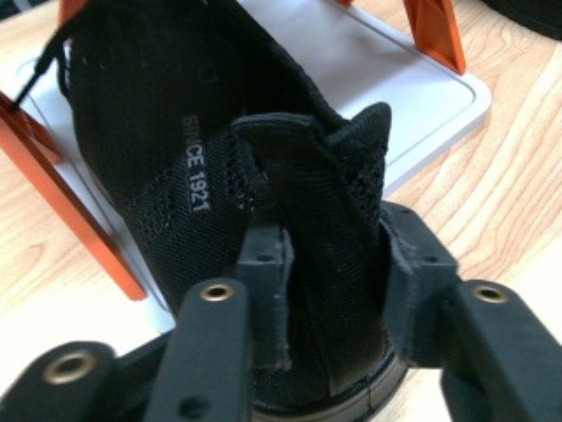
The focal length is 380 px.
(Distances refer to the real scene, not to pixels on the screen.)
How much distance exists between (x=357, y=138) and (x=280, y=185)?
2.0cm

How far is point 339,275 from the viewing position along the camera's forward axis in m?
0.092

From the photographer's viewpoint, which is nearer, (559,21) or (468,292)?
(468,292)

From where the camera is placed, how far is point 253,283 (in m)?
0.077

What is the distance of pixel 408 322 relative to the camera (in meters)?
0.078

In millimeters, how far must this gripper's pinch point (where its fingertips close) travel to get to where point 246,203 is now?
27

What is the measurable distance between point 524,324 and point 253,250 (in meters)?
0.052

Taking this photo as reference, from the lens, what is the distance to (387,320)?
0.293 feet

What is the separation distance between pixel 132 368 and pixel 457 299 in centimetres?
5.9

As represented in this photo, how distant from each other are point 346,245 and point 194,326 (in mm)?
41

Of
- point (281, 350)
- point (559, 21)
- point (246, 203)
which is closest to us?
point (281, 350)

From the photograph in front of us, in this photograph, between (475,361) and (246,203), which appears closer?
(475,361)

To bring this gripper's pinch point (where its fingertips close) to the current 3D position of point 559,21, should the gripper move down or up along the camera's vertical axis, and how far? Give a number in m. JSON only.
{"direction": "up", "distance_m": 0.147}

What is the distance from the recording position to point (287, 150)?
0.266 ft

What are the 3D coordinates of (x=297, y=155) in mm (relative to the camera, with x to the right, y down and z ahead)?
(4, -12, 81)

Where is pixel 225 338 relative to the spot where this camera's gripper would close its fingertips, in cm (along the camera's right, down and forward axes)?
(-2.3, 1.4, -5.2)

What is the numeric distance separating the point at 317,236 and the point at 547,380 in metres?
0.050

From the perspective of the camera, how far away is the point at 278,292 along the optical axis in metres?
0.077

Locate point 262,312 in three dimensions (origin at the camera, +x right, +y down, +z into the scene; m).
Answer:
(-0.004, 0.020, 0.077)

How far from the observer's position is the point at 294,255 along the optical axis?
9.2cm

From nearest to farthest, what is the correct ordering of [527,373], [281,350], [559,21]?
[527,373] < [281,350] < [559,21]

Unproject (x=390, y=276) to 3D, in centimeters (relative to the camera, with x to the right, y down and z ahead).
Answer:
(2.5, 1.5, 8.5)

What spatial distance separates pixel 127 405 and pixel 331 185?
0.182 ft

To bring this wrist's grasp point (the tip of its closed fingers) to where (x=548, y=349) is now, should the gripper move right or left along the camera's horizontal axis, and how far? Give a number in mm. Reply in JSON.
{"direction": "right", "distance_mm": 27}

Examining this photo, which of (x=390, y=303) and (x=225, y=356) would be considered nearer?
(x=225, y=356)

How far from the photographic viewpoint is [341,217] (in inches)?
3.38

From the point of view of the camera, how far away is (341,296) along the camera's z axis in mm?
94
